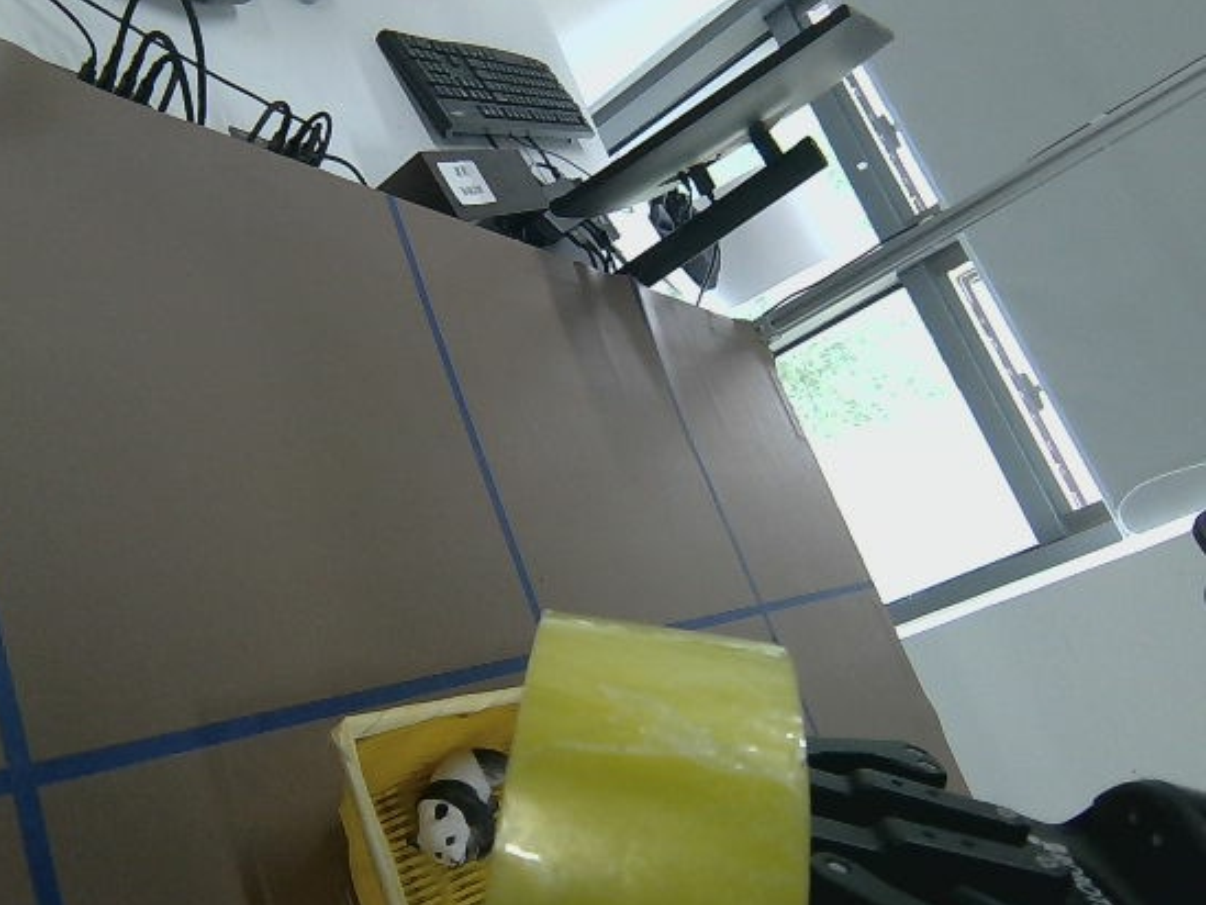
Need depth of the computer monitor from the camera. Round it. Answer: 100 cm
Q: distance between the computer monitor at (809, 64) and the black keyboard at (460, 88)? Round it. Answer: 44 cm
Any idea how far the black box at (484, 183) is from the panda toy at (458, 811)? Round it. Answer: 73 cm
